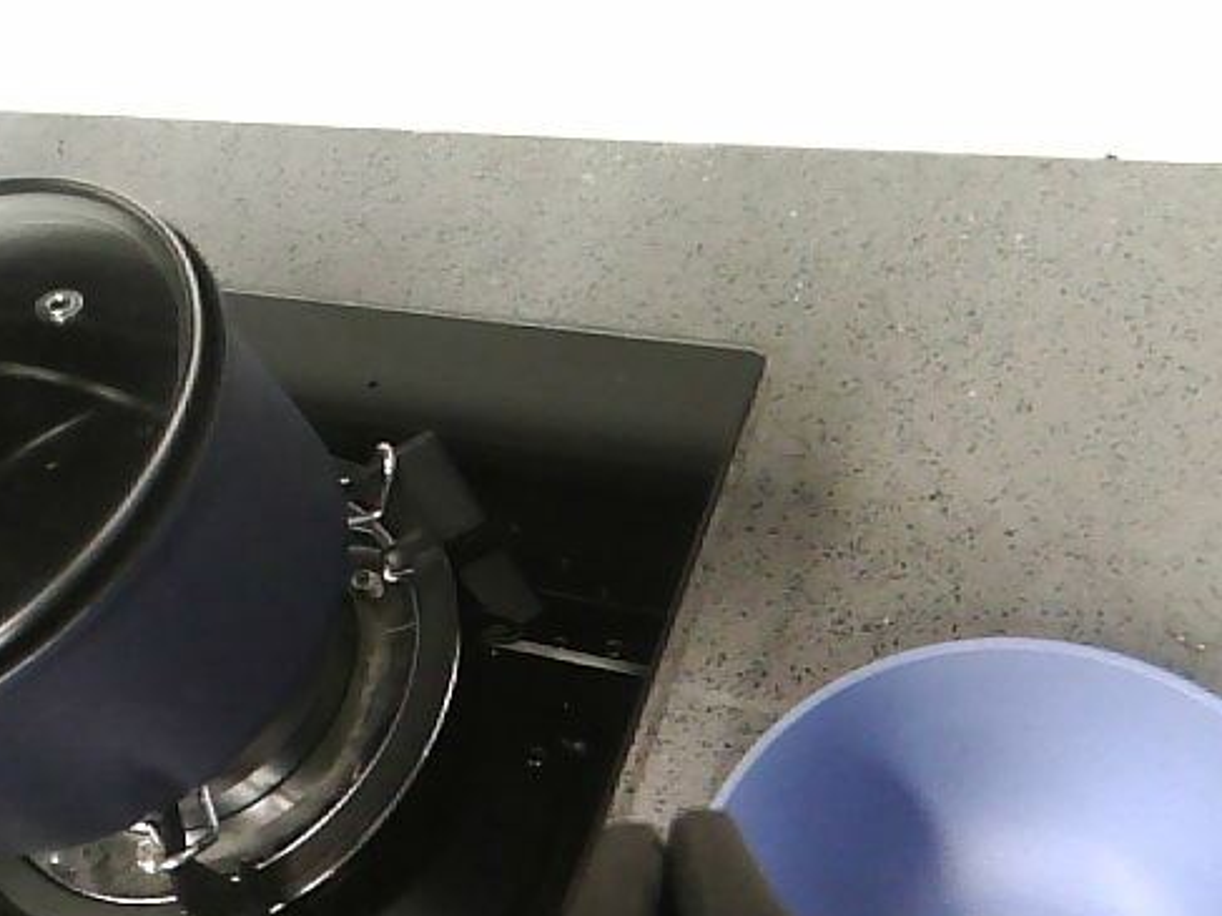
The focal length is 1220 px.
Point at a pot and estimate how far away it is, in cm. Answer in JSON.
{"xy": [101, 503], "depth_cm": 27.2}
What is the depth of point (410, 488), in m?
0.38
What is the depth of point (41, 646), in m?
0.26
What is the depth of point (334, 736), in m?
0.39
